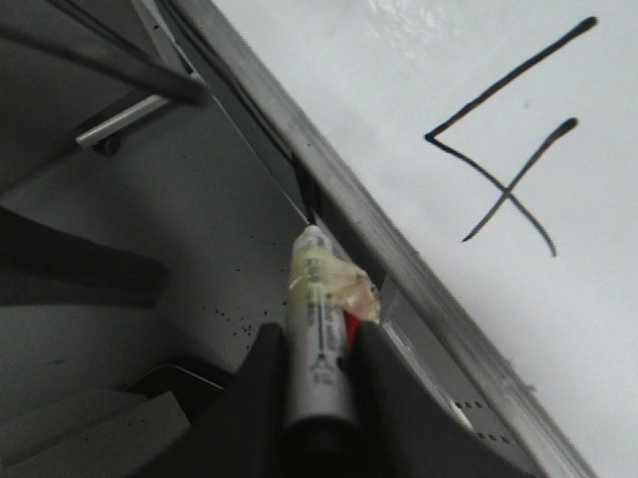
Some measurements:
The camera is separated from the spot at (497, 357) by 9.0 inches.
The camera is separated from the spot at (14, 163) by 48.6 inches.
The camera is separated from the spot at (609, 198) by 7.6 inches.
